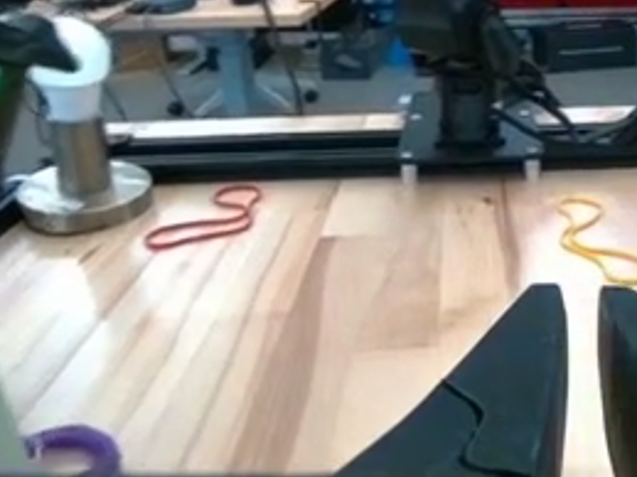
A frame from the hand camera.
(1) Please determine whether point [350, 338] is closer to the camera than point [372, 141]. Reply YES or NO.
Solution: YES
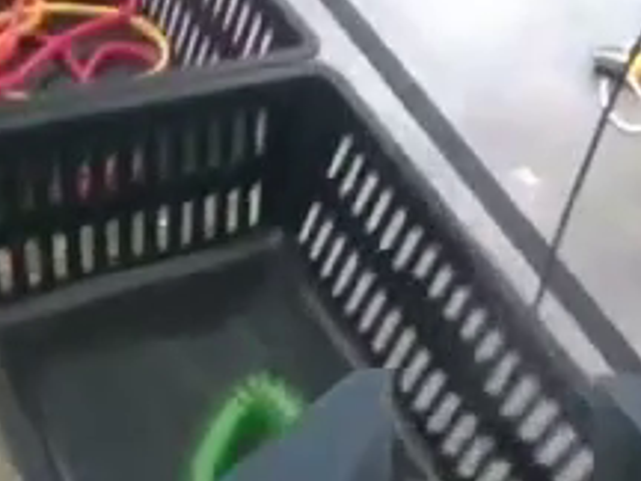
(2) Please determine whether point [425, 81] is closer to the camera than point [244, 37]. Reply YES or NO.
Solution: NO
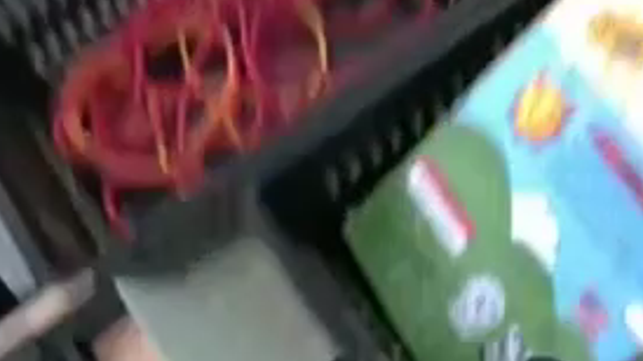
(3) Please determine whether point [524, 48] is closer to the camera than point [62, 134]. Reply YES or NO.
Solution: YES
